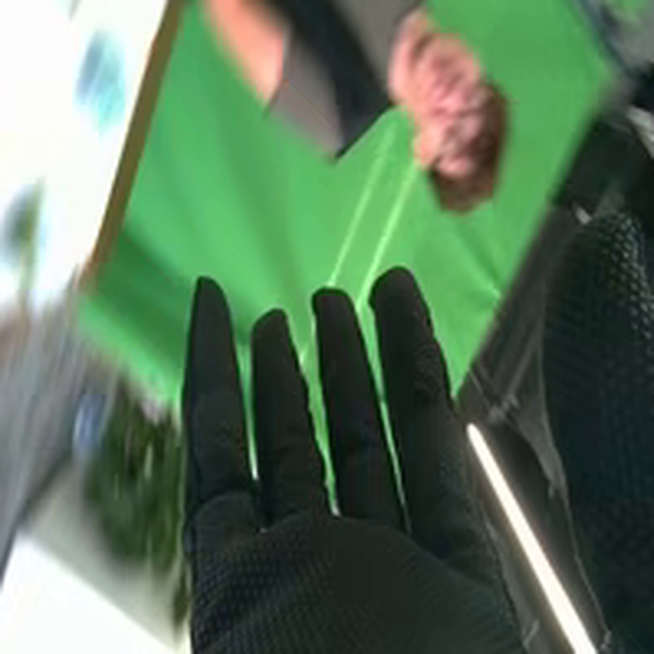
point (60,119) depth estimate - 1.0ft
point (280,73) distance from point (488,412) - 8.1ft
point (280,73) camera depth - 2.7ft
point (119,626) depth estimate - 9.1ft
